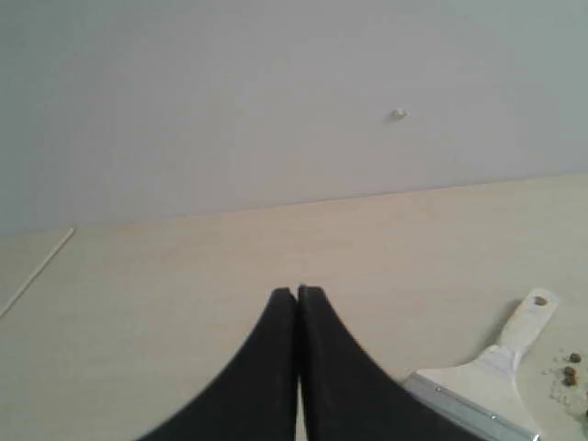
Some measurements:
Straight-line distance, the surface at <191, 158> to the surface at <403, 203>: 0.316 m.
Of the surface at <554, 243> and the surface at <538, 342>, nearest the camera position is the surface at <538, 342>.
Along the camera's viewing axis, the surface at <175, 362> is 0.418 m out.
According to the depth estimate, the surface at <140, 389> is 0.395 m from the camera.
